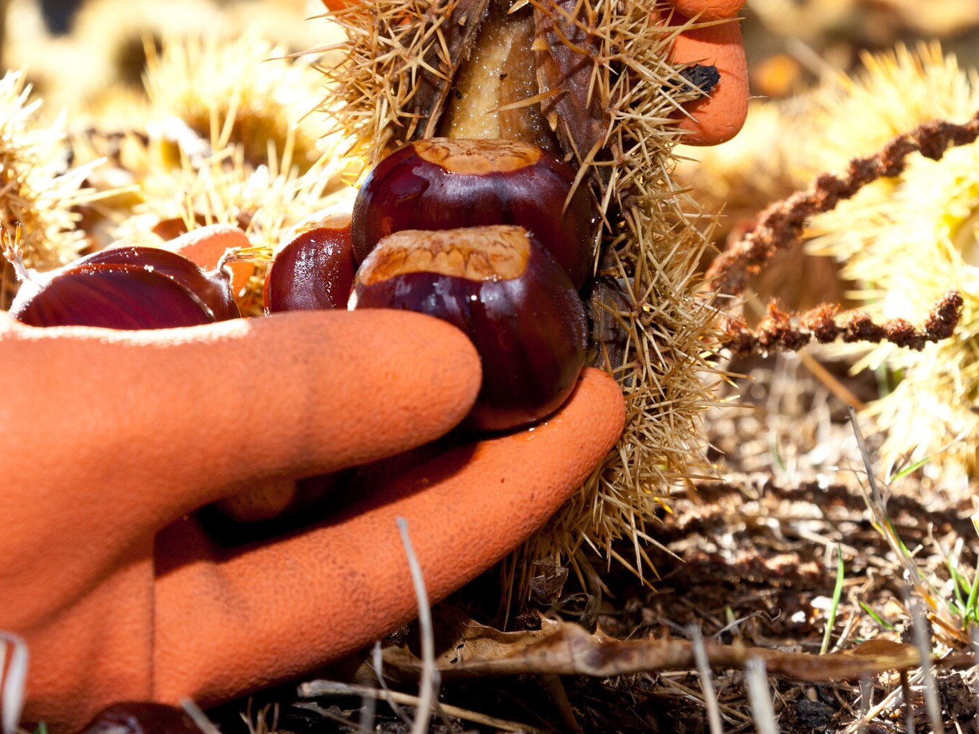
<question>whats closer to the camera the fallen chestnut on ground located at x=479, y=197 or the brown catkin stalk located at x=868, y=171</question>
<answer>The fallen chestnut on ground.</answer>
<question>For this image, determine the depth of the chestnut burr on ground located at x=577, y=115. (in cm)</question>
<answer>Roughly 23.2 cm.</answer>
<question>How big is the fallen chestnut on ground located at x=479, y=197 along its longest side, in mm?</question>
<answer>Roughly 31 mm.</answer>
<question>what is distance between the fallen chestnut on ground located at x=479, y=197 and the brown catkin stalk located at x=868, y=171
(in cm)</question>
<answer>Roughly 7.6 cm.</answer>
